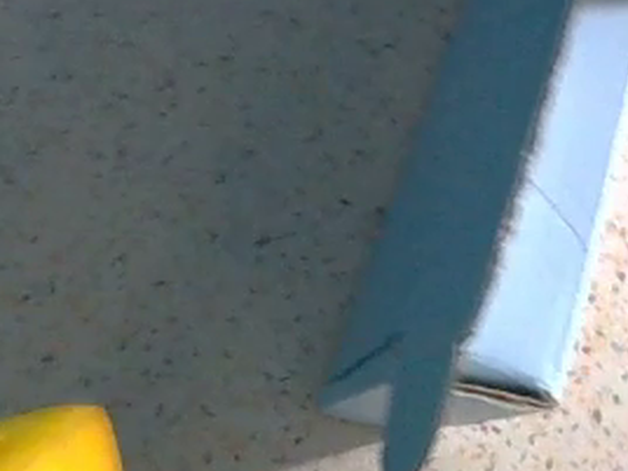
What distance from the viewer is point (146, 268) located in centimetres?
30.8

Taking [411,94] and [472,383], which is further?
[411,94]

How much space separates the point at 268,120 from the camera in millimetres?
319

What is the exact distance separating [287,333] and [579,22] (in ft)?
0.518

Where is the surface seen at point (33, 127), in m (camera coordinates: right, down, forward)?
(-0.093, -0.037, 0.326)

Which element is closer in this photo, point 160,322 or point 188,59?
point 160,322

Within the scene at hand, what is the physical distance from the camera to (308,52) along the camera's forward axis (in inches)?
12.77

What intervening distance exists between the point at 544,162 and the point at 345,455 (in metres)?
0.152

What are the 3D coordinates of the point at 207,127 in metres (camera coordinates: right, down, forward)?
(-0.035, -0.037, 0.320)

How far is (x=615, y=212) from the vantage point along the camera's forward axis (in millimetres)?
296

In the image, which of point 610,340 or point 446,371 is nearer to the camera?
point 446,371

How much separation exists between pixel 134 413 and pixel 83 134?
9.5 centimetres

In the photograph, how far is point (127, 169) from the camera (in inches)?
12.55

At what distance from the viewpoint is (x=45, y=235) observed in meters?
0.315

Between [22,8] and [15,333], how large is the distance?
117mm

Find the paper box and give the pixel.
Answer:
(514,179)

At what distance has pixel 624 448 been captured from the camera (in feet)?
0.904

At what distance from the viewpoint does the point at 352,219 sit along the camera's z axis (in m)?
0.306
